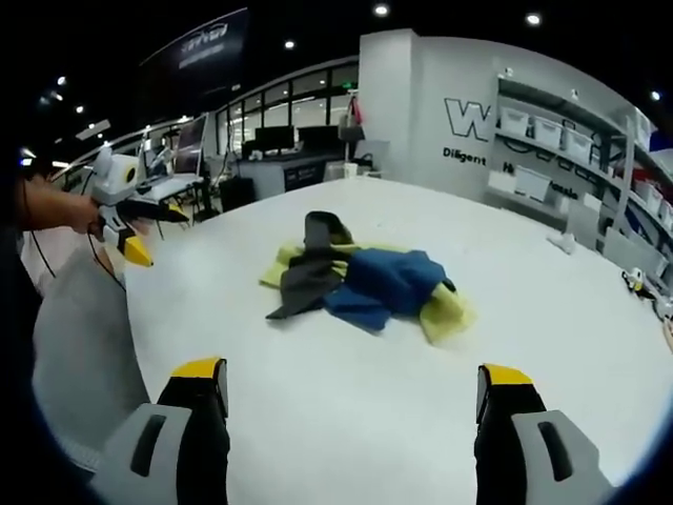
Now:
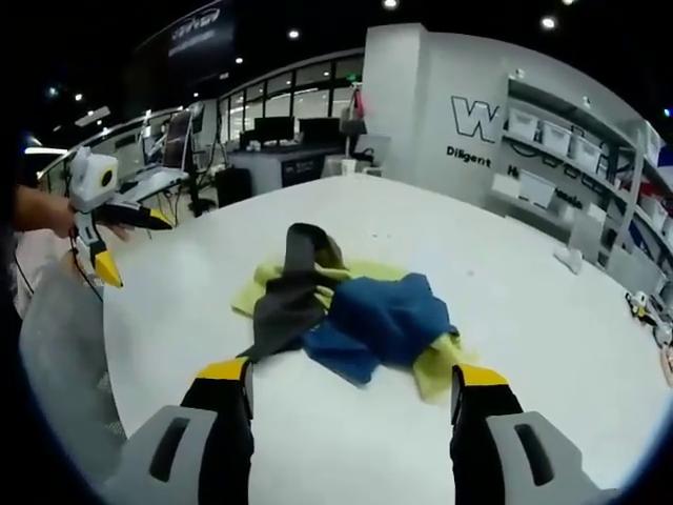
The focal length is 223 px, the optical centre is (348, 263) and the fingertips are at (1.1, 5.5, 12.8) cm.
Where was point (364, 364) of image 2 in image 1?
[378, 316]
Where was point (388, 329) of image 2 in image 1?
[397, 284]
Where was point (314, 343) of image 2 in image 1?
[334, 302]
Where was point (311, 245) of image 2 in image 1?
[326, 228]
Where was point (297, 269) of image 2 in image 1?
[315, 247]
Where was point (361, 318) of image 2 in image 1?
[373, 278]
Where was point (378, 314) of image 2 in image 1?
[388, 273]
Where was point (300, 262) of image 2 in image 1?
[317, 241]
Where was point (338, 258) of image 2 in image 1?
[349, 238]
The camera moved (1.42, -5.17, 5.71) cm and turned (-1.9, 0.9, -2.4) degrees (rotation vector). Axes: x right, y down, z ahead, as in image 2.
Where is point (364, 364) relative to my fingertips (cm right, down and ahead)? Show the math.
Same point in image 1: (378, 316)
Lens distortion: too large to triangulate
Estimated depth ≈ 22.9 cm
Right of the camera ≈ 1.7 cm
Down from the camera ≈ 11.2 cm
From the fingertips = (right, down, depth) − fingertips = (1.7, 11.2, 22.9) − (1.1, 5.5, 12.8) = (0.6, 5.7, 10.1) cm
Is that point where the fingertips would close? no
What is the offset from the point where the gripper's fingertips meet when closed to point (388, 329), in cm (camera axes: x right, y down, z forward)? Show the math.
Same point in image 1: (397, 284)
Lens distortion: small
With the camera's turn undone = (397, 284) rotated by (1.9, -0.9, 2.4) degrees = (392, 278)
Disparity in y = 278 − 329 = -51 px
Pixels from centre = 278 − 263 = 15 px
Depth = (focal length × move down − pixels from centre × move ahead) ÷ disparity = (223 × (-5.17) − 15 × 5.71) ÷ (-51) = (-1152.91 − 85.65) ÷ (-51) = -1238.56 ÷ (-51) = 24.3 cm
Right of the camera ≈ 4.5 cm
Down from the camera ≈ 7.5 cm
From the fingertips = (right, down, depth) − fingertips = (4.5, 7.5, 24.3) − (1.1, 5.5, 12.8) = (3.4, 2.0, 11.5) cm
Is that point where the fingertips would close? no
